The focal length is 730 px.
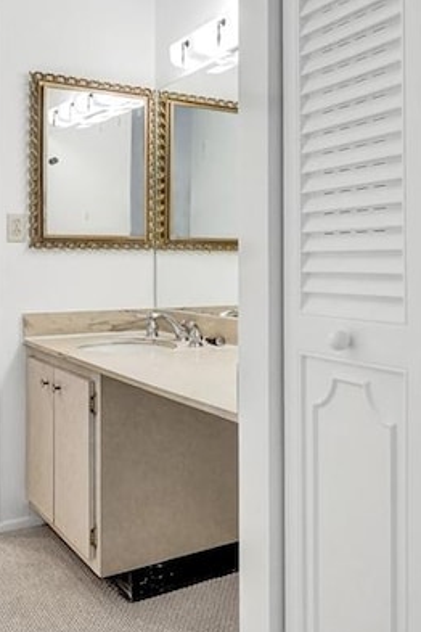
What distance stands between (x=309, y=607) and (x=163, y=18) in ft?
8.24

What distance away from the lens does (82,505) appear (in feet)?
8.21

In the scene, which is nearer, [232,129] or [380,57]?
[380,57]

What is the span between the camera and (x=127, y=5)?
10.1 feet

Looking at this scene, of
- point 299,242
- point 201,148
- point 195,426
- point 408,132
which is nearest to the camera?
point 408,132

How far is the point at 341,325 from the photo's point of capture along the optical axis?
3.95 feet

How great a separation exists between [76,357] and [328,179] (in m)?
1.48

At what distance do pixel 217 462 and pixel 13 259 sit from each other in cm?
111

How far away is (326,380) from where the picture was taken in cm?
126

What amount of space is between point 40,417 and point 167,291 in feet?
2.48

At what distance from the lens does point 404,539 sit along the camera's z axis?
1112 millimetres

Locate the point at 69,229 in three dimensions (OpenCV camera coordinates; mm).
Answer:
(-576, -368, 3008)

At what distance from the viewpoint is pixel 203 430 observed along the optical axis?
8.49 feet

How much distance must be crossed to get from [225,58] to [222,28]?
5.3 inches

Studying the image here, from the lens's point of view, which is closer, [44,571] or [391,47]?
[391,47]

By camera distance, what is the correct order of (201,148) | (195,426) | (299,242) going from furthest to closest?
1. (201,148)
2. (195,426)
3. (299,242)

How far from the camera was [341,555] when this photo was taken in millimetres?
1263

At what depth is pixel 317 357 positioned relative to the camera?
4.20 ft

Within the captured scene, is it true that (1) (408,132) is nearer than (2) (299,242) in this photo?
Yes

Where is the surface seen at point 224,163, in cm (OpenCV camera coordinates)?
(6, -64, 297)

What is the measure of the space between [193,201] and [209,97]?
445 millimetres

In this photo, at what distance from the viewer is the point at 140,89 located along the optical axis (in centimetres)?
311

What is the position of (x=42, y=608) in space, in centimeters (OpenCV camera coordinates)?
(-51, 86, 239)
